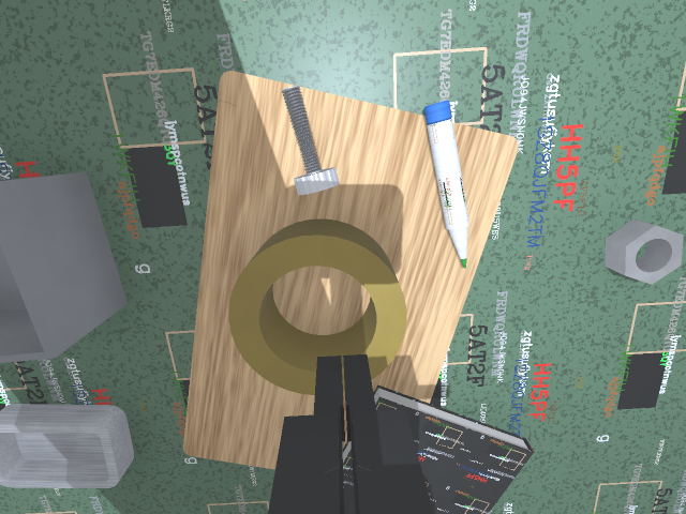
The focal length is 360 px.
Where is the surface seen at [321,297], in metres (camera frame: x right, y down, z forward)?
(-0.017, 0.031, 0.277)

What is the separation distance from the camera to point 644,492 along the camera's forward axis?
0.342 meters

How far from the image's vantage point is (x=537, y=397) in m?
0.308

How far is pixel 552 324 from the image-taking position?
0.287 m

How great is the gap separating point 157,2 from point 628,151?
0.324 m

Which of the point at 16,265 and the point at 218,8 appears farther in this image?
the point at 218,8

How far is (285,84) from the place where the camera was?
0.757 feet

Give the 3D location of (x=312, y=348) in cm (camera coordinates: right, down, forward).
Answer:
(-2.3, 6.9, 26.7)

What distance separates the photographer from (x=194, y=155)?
245 millimetres

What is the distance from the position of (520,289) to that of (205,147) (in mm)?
256

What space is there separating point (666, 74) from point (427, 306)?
21.9 centimetres

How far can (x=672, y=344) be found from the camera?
0.292m

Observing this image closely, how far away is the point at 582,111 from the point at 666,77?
55 mm

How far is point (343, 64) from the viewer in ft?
0.750

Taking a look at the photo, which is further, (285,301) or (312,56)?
(285,301)

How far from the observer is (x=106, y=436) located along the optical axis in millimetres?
289

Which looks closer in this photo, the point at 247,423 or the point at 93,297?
the point at 93,297
